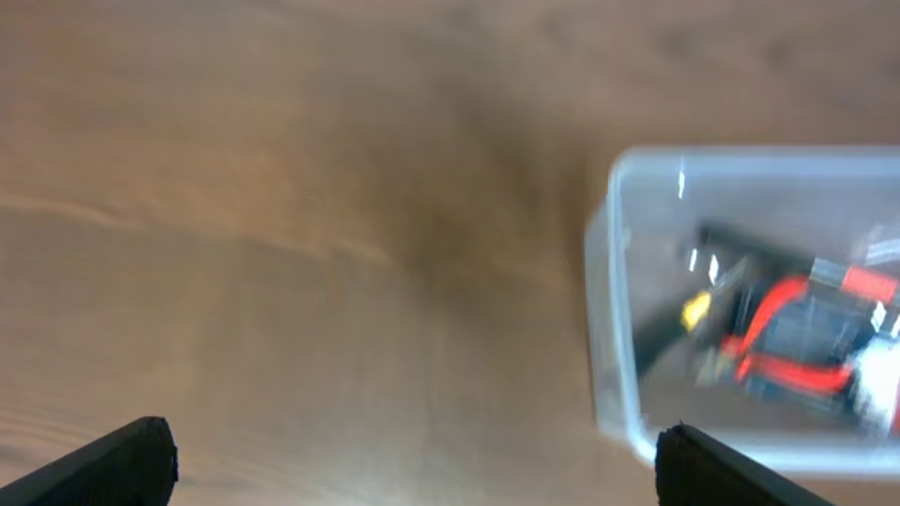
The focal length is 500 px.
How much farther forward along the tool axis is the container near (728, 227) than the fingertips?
~301 mm.

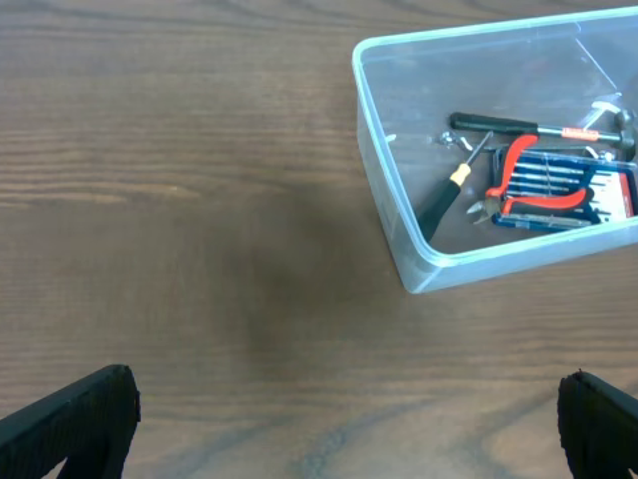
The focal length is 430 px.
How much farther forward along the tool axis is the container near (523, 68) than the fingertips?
~338 mm.

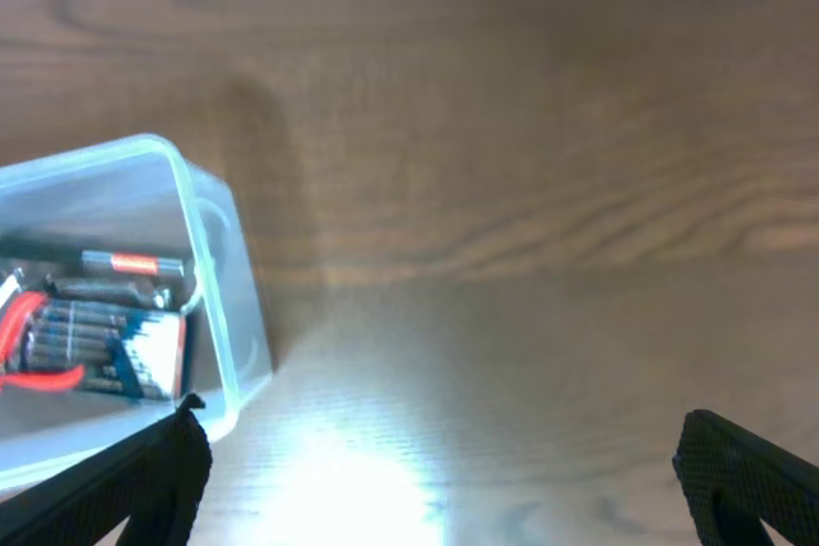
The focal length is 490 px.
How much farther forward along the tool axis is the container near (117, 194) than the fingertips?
~304 mm.

